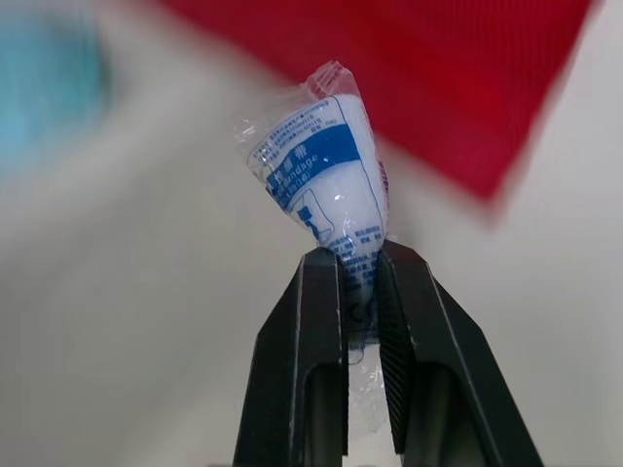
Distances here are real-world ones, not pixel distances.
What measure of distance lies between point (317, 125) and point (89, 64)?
0.134 m

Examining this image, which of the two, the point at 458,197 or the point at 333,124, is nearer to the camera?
the point at 333,124

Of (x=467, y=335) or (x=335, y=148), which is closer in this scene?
(x=467, y=335)

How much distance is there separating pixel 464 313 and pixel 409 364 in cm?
1.4

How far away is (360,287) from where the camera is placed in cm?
8.4

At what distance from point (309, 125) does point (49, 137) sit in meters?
0.125

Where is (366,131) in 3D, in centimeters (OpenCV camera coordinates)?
(1.3, -2.5, 9.4)

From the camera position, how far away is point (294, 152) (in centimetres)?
9.1

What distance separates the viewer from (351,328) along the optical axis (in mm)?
84

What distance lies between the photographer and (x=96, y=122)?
0.515 feet

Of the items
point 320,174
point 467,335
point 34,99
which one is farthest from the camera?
point 34,99

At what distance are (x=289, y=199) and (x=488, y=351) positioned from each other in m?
0.054

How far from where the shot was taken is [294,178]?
90mm

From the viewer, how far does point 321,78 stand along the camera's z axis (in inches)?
4.54

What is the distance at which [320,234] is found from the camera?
87 mm

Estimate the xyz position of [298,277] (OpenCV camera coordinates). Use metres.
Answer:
(-0.003, 0.009, 0.076)

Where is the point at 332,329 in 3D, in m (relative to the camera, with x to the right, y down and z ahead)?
(0.003, 0.016, 0.062)

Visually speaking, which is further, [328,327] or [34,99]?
[34,99]

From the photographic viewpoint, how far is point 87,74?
0.535 feet

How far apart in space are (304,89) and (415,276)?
3.00 inches

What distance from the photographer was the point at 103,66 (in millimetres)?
166

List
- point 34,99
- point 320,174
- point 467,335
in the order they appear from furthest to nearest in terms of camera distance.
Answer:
point 34,99 → point 320,174 → point 467,335

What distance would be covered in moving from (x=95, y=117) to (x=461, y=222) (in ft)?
0.533
